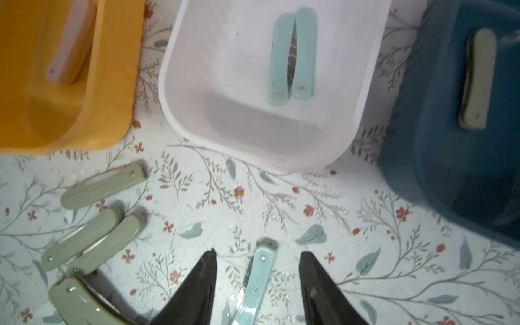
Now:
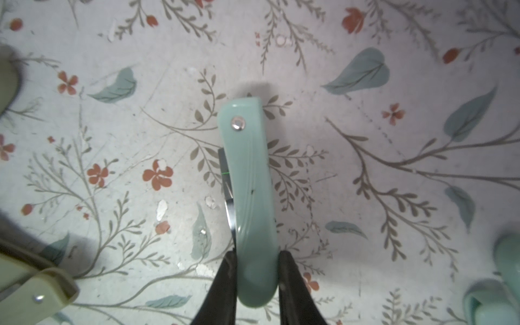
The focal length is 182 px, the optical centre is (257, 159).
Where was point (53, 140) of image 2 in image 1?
[155, 255]
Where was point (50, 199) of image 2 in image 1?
[147, 287]
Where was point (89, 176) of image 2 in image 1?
[170, 276]
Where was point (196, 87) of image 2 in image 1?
[231, 235]
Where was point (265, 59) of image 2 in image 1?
[266, 225]
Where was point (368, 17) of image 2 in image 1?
[315, 210]
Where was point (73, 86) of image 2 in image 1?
[170, 228]
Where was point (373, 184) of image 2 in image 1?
hidden
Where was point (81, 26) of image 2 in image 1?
[180, 201]
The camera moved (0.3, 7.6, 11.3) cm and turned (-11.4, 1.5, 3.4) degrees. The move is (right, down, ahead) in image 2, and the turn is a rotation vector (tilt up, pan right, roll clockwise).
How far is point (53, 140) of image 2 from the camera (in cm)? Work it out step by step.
Same point in image 1: (155, 255)
Lens distortion: small, but non-square pixels can throw off triangulation
Depth by eye ~ 10.6 cm
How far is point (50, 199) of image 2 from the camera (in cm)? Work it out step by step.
Same point in image 1: (147, 287)
Lens distortion: small, but non-square pixels can throw off triangulation
Depth by eye ~ 11.0 cm
